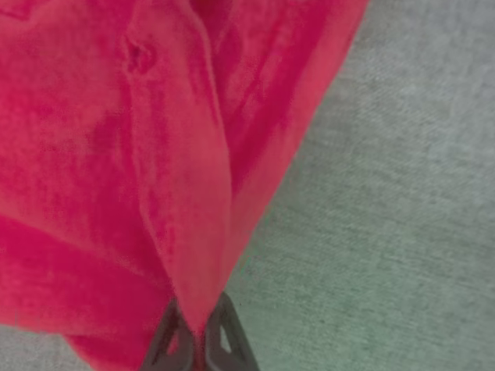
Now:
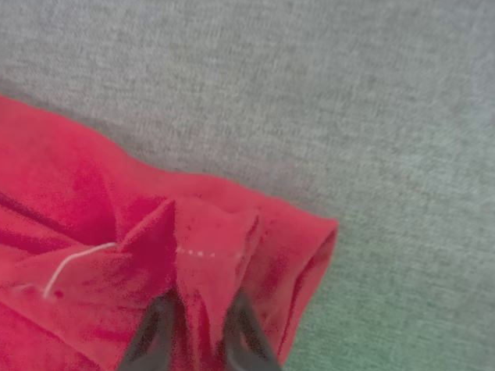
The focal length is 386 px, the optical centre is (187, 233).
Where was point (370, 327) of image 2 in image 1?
[430, 81]
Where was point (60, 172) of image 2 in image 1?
out of view
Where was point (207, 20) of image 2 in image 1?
out of view
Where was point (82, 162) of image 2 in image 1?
out of view
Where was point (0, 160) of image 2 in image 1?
out of view
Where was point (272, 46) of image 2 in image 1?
out of view
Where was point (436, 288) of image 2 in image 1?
out of view
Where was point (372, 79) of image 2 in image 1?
out of view
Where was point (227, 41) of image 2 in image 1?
out of view
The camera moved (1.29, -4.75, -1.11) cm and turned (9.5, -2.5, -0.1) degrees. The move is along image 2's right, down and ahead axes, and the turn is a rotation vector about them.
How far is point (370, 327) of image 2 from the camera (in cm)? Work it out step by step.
Same point in image 1: (430, 81)
Lens distortion: small
With the camera's turn undone = (430, 81) rotated by (-9.5, 2.5, 0.1) degrees = (441, 148)
Parallax in y = 148 - 327 = -179 px
Pixels from centre = 148 - 233 = -85 px
Depth = (focal length * move down - pixels from centre * move ahead) / parallax = (386 * (-4.75) - (-85) * (-1.11)) / (-179) = (-1833.5 - 94.35) / (-179) = -1927.85 / (-179) = 10.8 cm
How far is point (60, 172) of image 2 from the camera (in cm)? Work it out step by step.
Same point in image 1: out of view, so can't triangulate
Estimated depth: about 11.0 cm
